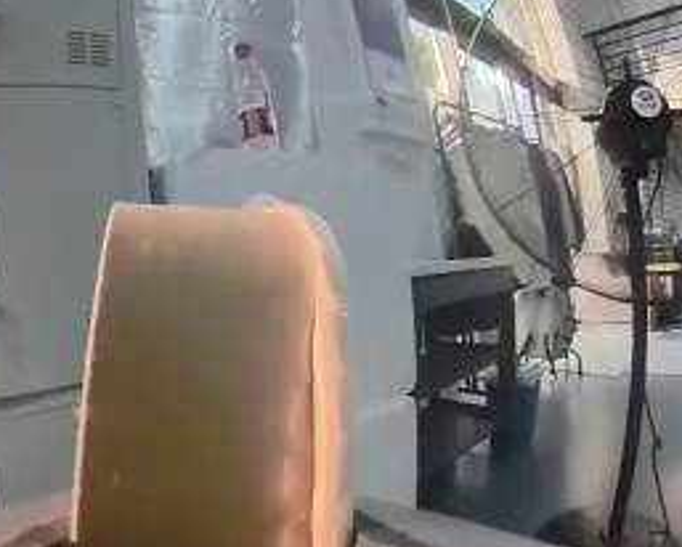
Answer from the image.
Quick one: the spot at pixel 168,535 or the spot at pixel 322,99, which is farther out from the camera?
The spot at pixel 322,99
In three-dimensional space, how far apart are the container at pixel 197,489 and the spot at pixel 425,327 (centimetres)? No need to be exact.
About 169 cm
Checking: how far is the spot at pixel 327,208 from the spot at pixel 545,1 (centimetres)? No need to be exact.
About 521 cm
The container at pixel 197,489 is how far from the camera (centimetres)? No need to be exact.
About 6 cm
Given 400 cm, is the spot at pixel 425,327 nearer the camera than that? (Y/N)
Y
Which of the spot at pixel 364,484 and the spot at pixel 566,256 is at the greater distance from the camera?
The spot at pixel 566,256
